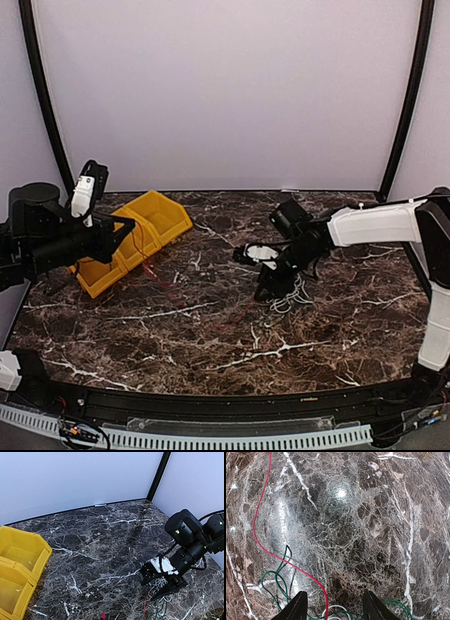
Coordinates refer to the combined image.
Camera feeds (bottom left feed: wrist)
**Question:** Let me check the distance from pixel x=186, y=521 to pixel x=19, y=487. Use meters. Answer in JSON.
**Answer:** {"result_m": 0.540}

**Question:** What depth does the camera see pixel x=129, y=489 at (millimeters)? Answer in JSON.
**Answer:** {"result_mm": 843}

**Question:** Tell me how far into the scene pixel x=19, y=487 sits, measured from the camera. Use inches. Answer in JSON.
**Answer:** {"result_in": 18.8}

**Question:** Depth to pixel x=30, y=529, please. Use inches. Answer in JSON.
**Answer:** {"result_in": 20.5}

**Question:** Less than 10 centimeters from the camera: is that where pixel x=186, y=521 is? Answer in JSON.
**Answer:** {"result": false}

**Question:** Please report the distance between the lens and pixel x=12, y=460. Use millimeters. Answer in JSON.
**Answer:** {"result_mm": 399}

